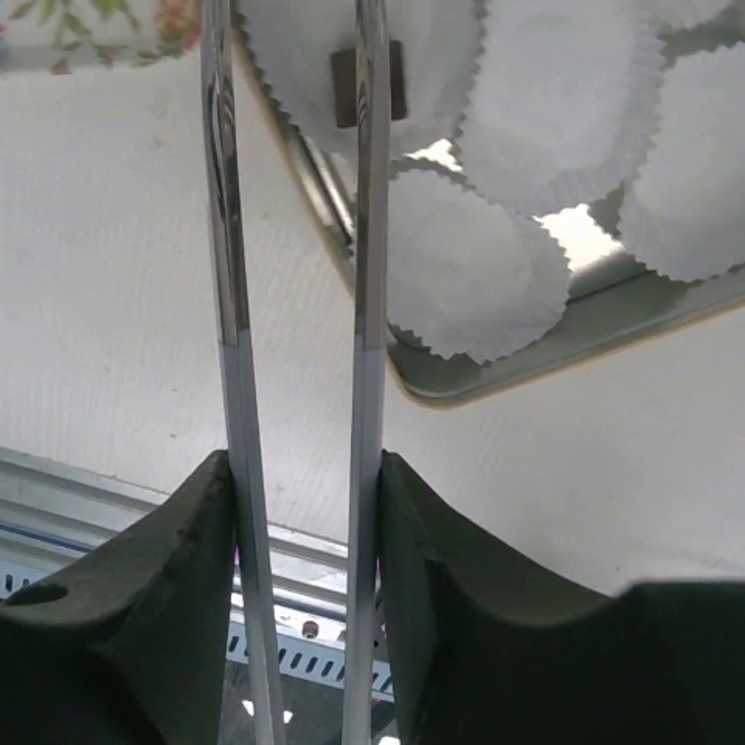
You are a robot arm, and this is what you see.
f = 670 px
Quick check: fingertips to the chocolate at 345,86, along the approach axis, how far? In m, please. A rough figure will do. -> 0.16 m
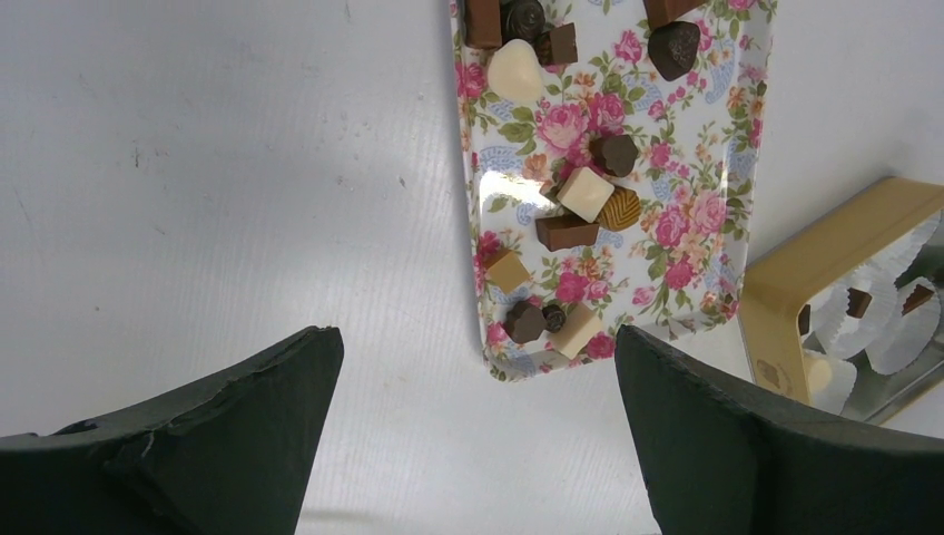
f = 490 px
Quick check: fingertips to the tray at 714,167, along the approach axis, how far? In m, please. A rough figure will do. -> 0.20 m
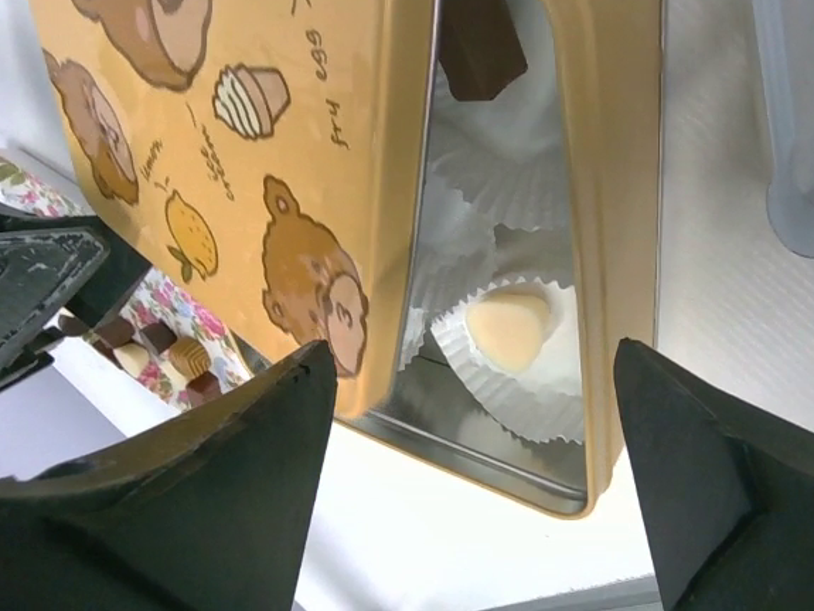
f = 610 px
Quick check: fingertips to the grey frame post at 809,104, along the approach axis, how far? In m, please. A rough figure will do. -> 0.05 m
